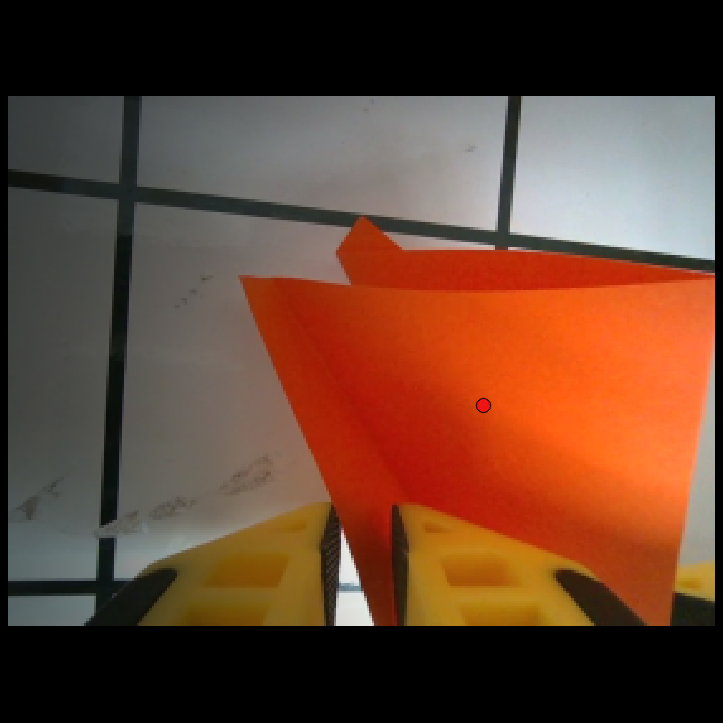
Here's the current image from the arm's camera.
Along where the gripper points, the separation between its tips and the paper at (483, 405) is 28 millimetres.
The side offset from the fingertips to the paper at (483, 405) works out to 31 millimetres to the right.
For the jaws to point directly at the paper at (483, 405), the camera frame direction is up.
